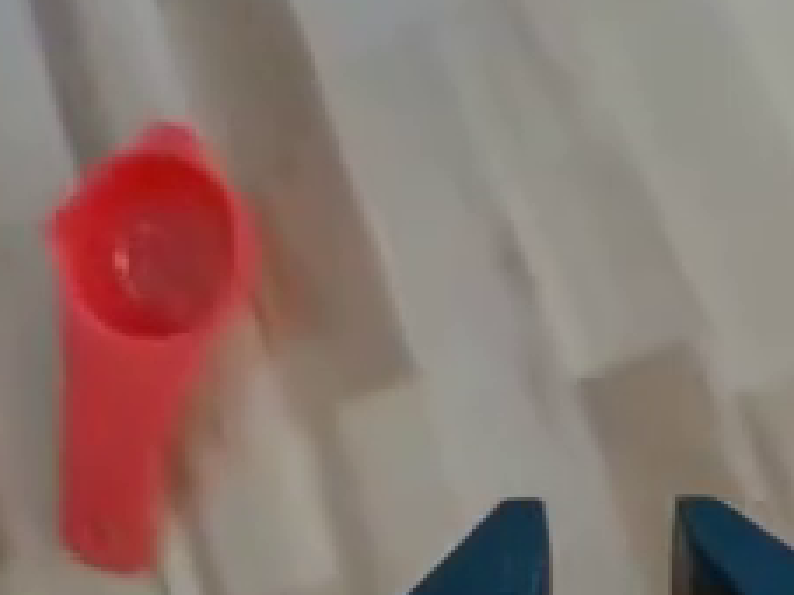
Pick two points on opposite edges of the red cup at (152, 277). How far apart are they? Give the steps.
Real size ≈ 11.9 cm
Opposite edges: (147, 131), (162, 516)
Apparent size = √((162 - 147)² + (516 - 131)²) = 385 px
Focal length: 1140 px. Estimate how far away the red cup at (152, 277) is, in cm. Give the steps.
Depth = focal length × real size / apparent size = 1140 × 11.9 / 385 = 35.2 cm
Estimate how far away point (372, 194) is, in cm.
37.0
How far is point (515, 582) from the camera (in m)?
0.085
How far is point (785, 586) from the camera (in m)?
0.084
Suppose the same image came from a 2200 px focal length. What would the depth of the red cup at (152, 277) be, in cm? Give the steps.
Depth = focal length × real size / apparent size = 2200 × 11.9 / 385 = 68.0 cm
